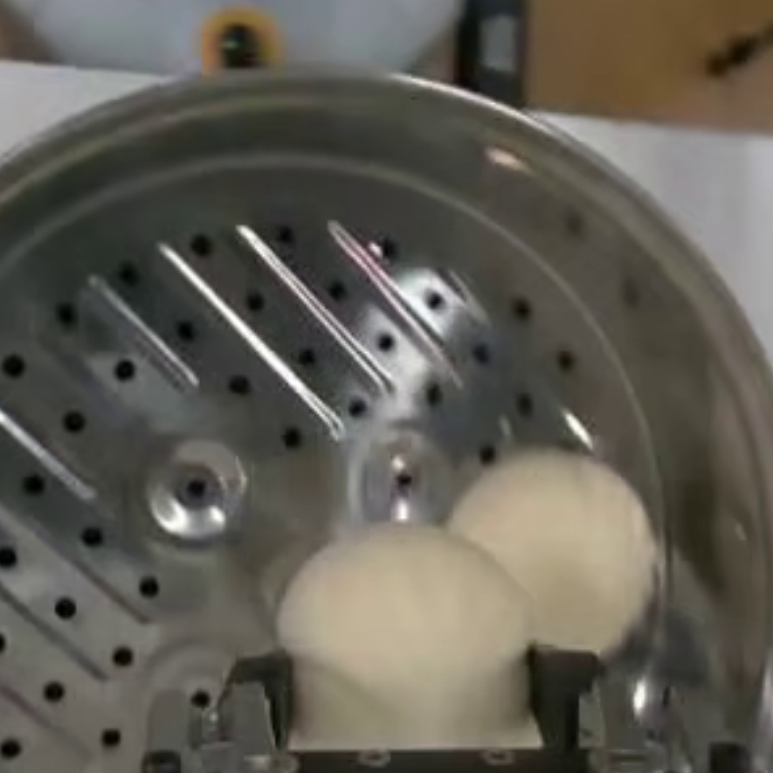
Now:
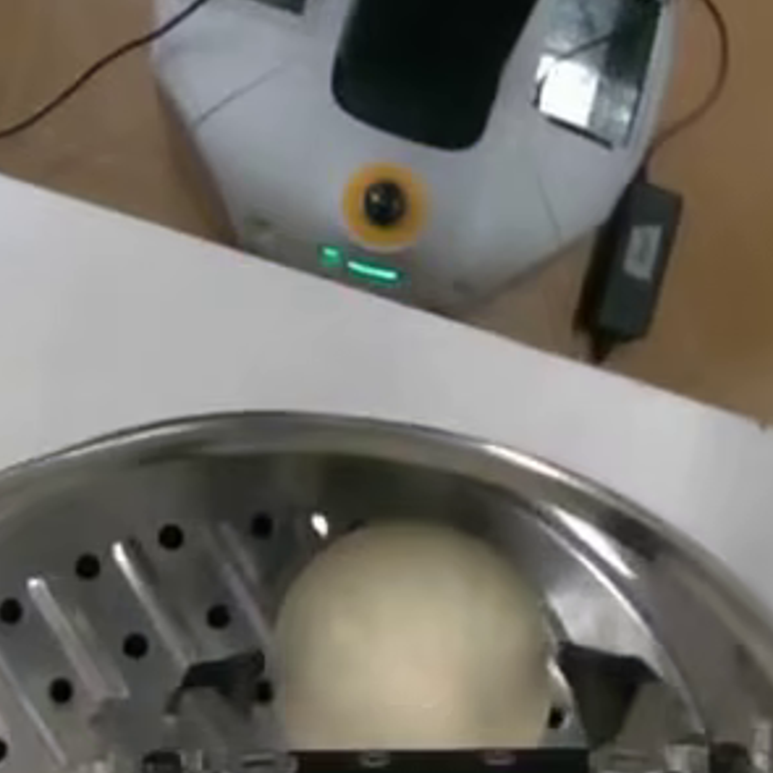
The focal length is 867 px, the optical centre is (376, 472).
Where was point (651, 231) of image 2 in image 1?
[504, 24]
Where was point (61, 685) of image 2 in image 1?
[75, 415]
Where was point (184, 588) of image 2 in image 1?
[151, 311]
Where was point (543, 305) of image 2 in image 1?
hidden
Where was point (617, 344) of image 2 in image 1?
hidden
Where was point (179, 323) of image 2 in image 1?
hidden
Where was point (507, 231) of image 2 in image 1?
[362, 46]
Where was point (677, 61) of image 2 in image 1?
out of view
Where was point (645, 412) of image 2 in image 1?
hidden
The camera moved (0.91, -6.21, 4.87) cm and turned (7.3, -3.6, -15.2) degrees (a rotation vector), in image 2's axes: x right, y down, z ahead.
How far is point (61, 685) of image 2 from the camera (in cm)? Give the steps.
Match in image 1: (75, 415)
Lens distortion: small
Without the rotation = (75, 415) rotated by (-7.3, 3.6, 15.2) degrees = (146, 456)
Shift in y = 456 - 685 = -229 px
Pixels from centre = 456 - 472 = -16 px
Depth = (focal length · move down - pixels from centre · move ahead) / shift = (867 · (-6.21) - (-16) · 4.87) / (-229) = (-5384.07 - (-77.92)) / (-229) = -5306.15 / (-229) = 23.2 cm
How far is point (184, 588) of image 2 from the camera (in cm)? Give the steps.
Match in image 1: (151, 311)
Lens distortion: small
Without the rotation = (151, 311) rotated by (-7.3, 3.6, 15.2) degrees = (245, 379)
Shift in y = 379 - 588 = -209 px
Pixels from centre = 379 - 472 = -93 px
Depth = (focal length · move down - pixels from centre · move ahead) / shift = (867 · (-6.21) - (-93) · 4.87) / (-209) = (-5384.07 - (-452.91)) / (-209) = -4931.16 / (-209) = 23.6 cm
